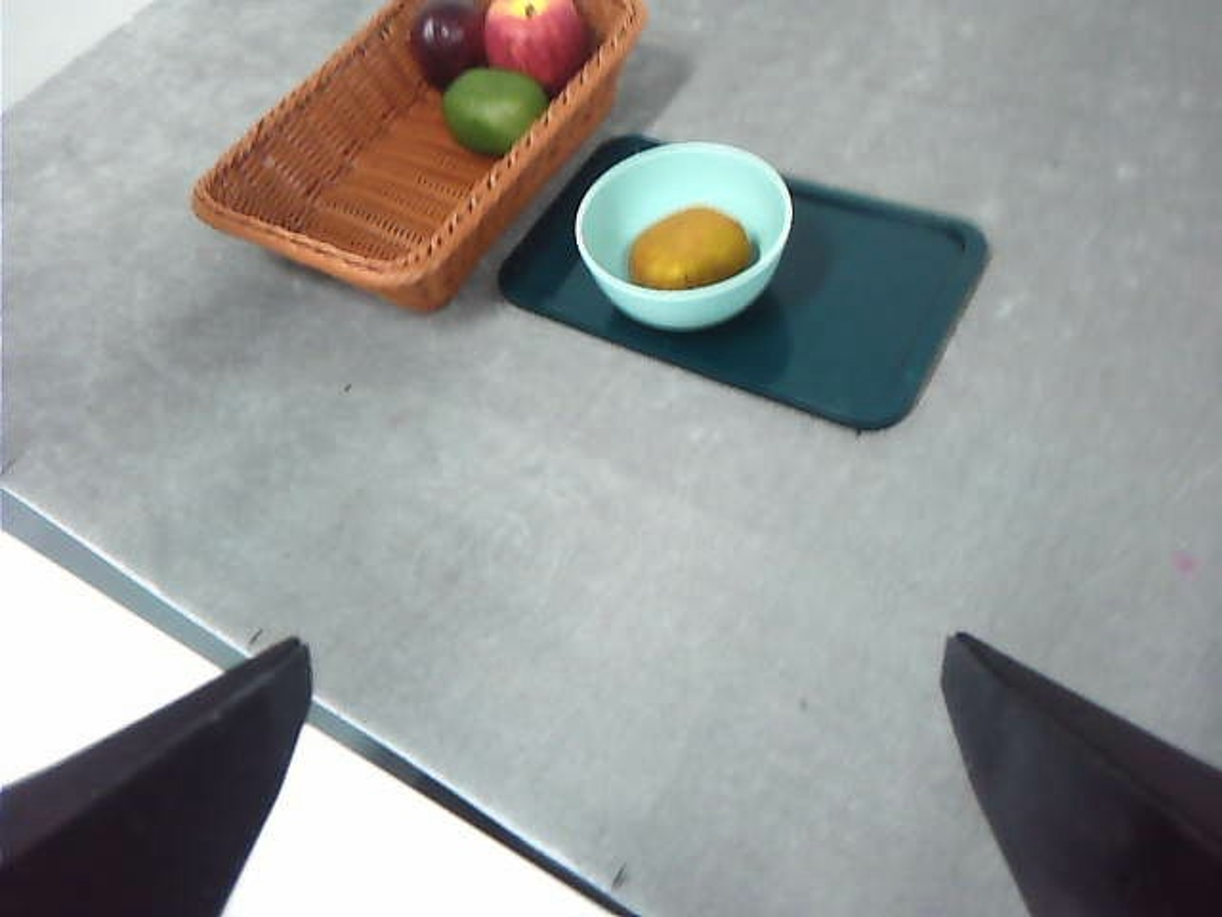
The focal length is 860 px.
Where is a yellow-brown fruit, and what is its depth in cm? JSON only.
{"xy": [692, 247], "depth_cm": 47.4}
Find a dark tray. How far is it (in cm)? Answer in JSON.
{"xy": [871, 304], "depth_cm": 49.7}
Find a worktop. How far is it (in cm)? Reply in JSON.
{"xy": [726, 574], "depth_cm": 42.5}
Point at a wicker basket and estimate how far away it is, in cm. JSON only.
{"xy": [380, 182], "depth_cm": 60.8}
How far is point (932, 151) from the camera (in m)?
0.559
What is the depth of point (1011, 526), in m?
0.418
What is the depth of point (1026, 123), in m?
0.561
